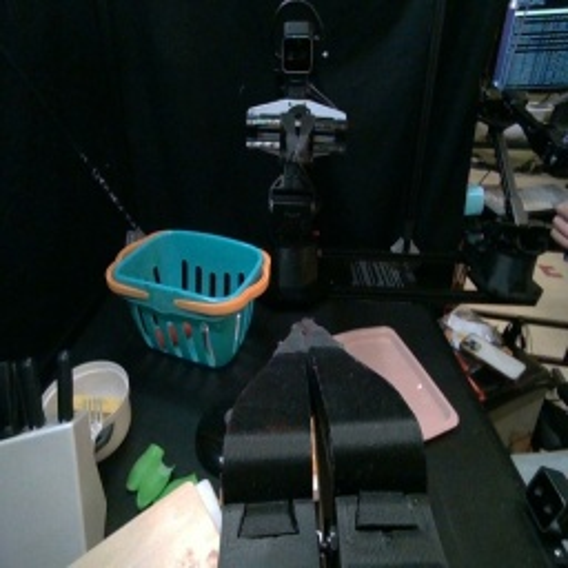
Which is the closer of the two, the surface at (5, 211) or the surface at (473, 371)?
the surface at (5, 211)
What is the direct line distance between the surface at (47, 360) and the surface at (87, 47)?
19 in
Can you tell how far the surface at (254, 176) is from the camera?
36 in
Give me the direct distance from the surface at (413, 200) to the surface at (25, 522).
35 in
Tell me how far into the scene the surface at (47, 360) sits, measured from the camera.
24 in
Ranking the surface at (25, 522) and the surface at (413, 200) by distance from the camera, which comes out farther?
the surface at (413, 200)
